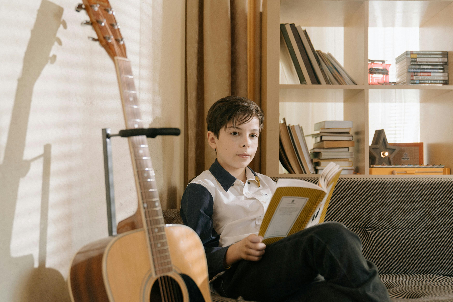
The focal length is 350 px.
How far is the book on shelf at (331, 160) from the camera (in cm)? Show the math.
Edge pixels: (312, 161), (351, 160)
True size ≈ 17.5 cm
Apparent size = √((351 - 312)² + (161 - 160)²) = 39 px
Distance = focal length × true size / apparent size = 350 × 17.5 / 39 = 157.1 cm
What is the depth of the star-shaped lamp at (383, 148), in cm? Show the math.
Edge pixels: (383, 129), (383, 164)
True size ≈ 17.0 cm
Apparent size = 164 - 129 = 35 px
Distance = focal length × true size / apparent size = 350 × 17.0 / 35 = 170.0 cm
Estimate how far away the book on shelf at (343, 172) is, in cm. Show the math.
Edge pixels: (316, 170), (354, 170)
True size ≈ 17.1 cm
Apparent size = 354 - 316 = 38 px
Distance = focal length × true size / apparent size = 350 × 17.1 / 38 = 157.5 cm
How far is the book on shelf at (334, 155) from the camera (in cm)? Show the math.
Edge pixels: (310, 155), (353, 154)
True size ≈ 19.6 cm
Apparent size = √((353 - 310)² + (155 - 154)²) = 43 px
Distance = focal length × true size / apparent size = 350 × 19.6 / 43 = 159.5 cm
